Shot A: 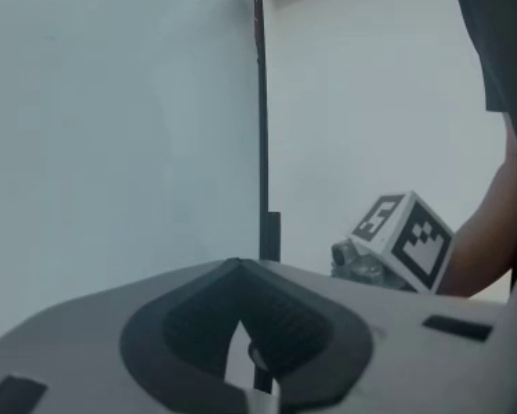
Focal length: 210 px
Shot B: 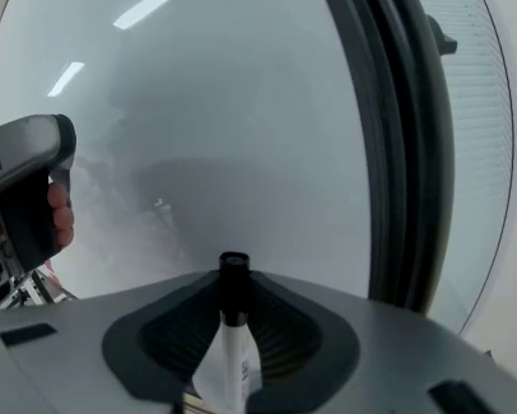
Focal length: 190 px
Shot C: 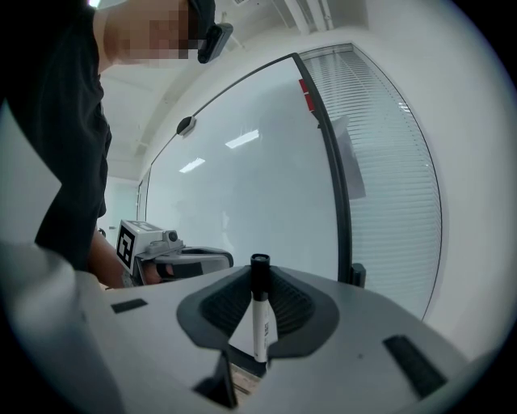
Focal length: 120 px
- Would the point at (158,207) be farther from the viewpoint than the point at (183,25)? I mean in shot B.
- yes
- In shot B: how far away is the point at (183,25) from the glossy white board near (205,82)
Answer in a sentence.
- The segment joining the glossy white board near (205,82) and the point at (183,25) has a length of 4.3 cm.
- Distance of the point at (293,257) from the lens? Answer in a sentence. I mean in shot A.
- From where the picture was taken, the point at (293,257) is about 103.0 cm away.
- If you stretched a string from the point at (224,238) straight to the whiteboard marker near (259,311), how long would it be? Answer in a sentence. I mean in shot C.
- The direct distance between the point at (224,238) and the whiteboard marker near (259,311) works out to 20.6 cm.
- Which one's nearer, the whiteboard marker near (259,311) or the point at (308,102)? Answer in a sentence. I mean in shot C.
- When the whiteboard marker near (259,311) and the point at (308,102) are compared by distance to the camera, the closer is the whiteboard marker near (259,311).
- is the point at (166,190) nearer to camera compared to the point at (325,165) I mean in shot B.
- no
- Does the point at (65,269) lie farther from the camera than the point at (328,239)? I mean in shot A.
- no
